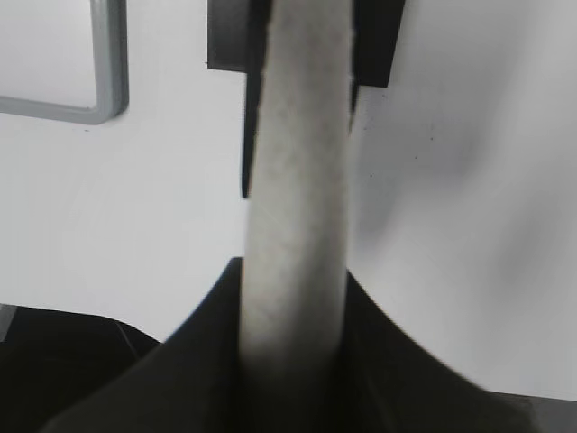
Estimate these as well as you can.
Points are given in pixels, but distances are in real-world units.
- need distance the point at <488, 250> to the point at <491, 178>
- 43 millimetres.
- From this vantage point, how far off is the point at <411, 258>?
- 237 millimetres.
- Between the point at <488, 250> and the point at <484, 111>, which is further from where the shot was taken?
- The point at <488, 250>.
